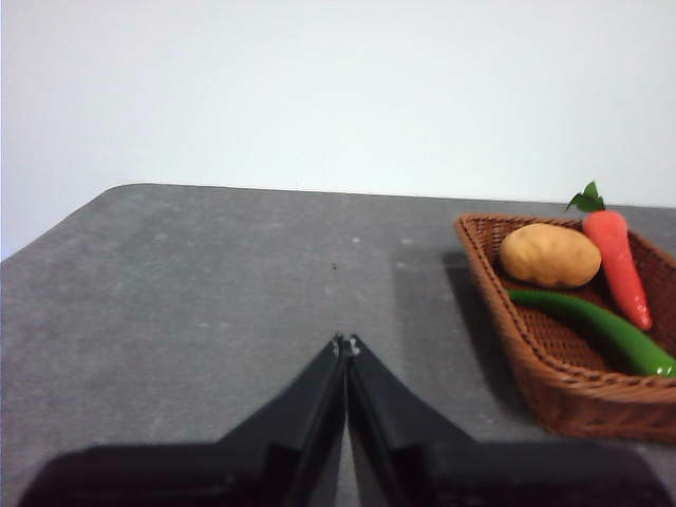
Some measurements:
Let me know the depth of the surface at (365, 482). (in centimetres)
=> Somewhere near 9.7 centimetres.
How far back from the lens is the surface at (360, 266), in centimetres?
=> Somewhere near 53.3 centimetres.
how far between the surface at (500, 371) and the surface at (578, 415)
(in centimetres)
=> Straight line: 8.4 centimetres.
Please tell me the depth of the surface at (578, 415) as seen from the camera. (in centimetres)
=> 29.8 centimetres or so.
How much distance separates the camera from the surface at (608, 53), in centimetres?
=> It's roughly 70.2 centimetres from the lens.
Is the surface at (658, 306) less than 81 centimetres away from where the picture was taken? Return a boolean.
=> True
